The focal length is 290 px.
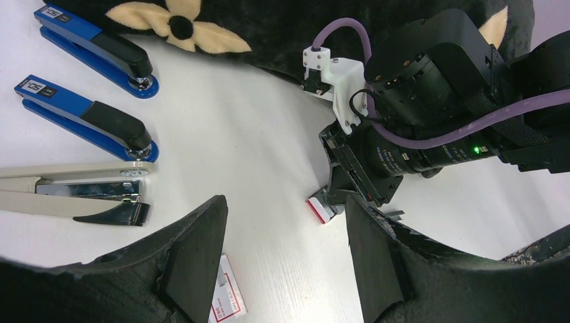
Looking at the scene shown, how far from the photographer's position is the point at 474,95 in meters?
0.18

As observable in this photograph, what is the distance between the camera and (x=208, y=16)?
0.35 meters

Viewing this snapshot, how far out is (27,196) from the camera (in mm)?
277

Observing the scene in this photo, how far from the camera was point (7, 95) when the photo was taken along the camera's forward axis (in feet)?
1.06

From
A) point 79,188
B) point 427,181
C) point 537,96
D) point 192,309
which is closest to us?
point 192,309

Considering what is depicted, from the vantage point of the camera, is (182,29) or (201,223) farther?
(182,29)

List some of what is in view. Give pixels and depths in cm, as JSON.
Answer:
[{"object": "stapler", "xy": [80, 190], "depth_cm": 29.9}]

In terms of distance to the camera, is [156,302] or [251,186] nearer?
[156,302]

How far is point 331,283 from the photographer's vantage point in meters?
0.36

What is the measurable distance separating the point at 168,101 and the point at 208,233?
0.32m

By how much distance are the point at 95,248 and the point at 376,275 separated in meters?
0.31

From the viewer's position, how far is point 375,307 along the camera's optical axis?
98 mm

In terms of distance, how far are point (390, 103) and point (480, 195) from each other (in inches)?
15.57

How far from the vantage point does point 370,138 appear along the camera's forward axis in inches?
10.90

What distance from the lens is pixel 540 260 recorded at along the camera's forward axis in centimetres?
48.9

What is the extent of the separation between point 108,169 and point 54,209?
0.198ft

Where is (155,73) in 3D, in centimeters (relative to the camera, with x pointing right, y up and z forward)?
(-18.0, 11.9, 38.8)

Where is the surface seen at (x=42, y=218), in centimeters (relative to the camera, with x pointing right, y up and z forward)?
(-25.1, -5.7, 29.1)
